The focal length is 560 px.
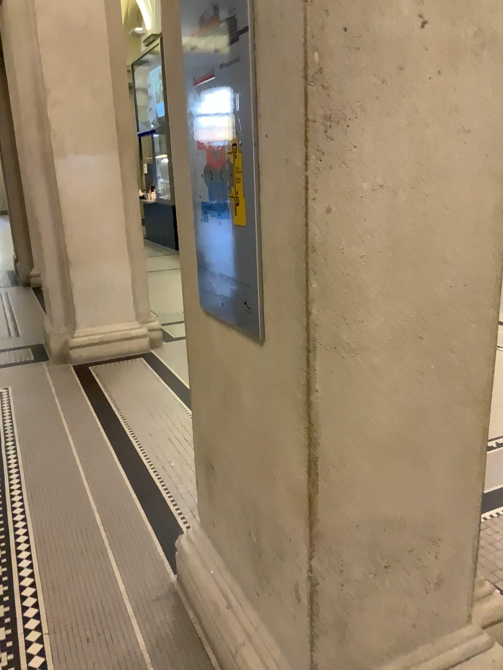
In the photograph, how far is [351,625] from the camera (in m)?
1.43

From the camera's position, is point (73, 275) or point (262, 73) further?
point (73, 275)

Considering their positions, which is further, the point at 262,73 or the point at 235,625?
the point at 235,625

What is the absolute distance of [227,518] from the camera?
183cm

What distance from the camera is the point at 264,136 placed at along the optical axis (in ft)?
3.94

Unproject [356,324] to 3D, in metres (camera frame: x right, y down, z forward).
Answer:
(0.23, -0.01, 1.22)

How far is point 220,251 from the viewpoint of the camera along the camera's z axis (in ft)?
4.94

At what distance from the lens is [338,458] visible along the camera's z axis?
50.5 inches

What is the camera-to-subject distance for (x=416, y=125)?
45.6 inches

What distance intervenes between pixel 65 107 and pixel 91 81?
0.32 meters

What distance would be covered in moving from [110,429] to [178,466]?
2.29 feet

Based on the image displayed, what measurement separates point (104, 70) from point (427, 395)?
4.35 m

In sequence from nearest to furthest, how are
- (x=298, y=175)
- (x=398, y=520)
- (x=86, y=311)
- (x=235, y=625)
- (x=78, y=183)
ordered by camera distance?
1. (x=298, y=175)
2. (x=398, y=520)
3. (x=235, y=625)
4. (x=78, y=183)
5. (x=86, y=311)

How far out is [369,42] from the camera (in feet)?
3.51

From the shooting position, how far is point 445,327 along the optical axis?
1.33 metres

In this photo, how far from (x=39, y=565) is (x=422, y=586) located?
1626mm

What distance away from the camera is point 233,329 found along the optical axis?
4.96ft

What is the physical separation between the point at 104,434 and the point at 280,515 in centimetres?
230

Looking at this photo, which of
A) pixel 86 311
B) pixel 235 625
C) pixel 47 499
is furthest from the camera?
pixel 86 311

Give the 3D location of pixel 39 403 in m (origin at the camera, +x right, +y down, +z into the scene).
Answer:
(-1.53, 0.55, 4.03)

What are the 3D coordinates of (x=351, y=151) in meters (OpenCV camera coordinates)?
(0.20, -0.35, 1.11)

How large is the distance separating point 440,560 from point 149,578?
1240 millimetres

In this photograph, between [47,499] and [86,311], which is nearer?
[47,499]
